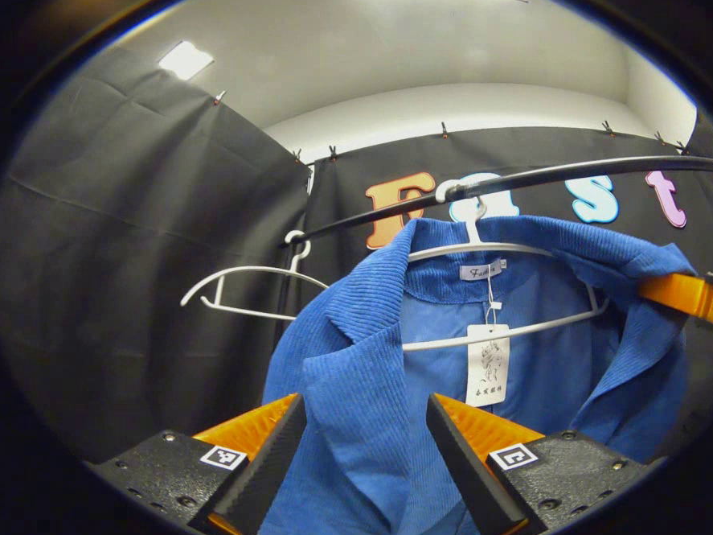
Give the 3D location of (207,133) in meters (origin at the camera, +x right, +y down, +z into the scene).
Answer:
(-0.520, -0.522, 0.663)

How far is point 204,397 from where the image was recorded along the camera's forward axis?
0.576 metres

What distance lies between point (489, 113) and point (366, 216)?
179.5 cm

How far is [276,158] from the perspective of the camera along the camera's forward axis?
98.7 cm

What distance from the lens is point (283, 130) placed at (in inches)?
91.33

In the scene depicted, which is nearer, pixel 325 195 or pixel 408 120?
pixel 325 195

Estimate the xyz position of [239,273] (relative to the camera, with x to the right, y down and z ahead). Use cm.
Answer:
(-39.2, 2.3, 79.4)

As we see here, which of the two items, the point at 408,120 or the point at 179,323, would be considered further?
the point at 408,120

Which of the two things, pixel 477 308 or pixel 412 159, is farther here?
pixel 412 159

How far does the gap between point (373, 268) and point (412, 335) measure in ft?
0.284

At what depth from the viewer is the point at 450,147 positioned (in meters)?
0.873

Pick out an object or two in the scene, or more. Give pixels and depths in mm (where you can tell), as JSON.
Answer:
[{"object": "black rail", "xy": [581, 172]}, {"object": "blue corduroy jacket", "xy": [372, 357]}, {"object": "white paper tag", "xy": [487, 364]}, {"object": "white neck label", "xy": [482, 271], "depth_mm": 247}]

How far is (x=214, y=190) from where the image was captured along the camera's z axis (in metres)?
0.715

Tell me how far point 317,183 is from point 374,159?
0.979ft

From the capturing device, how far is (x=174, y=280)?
0.579m

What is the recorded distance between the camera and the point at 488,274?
0.804 ft

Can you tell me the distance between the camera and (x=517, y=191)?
0.703 metres

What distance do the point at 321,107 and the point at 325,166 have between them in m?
1.612
